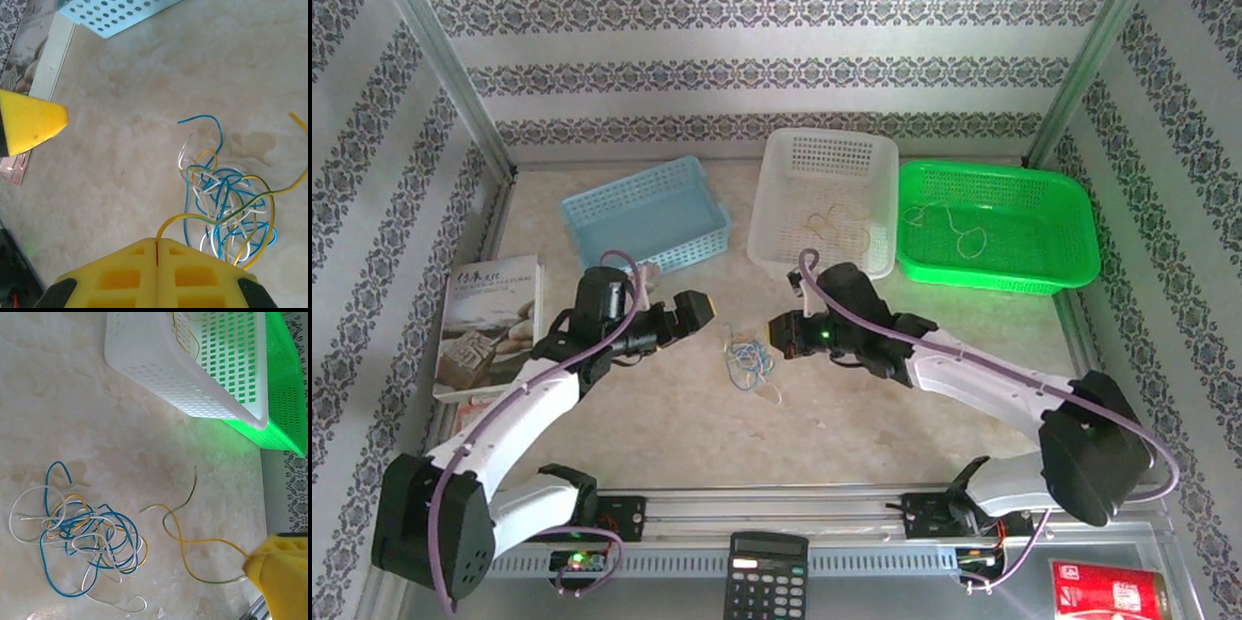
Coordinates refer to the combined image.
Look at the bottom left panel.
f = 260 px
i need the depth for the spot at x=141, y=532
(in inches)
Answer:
12.3in
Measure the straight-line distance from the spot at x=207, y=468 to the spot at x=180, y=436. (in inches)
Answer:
3.7in
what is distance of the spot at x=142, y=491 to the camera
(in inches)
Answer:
12.6in
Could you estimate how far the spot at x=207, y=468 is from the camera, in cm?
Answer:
46.4cm
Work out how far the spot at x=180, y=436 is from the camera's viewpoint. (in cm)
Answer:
40.2cm
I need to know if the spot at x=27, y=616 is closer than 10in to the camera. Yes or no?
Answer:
yes
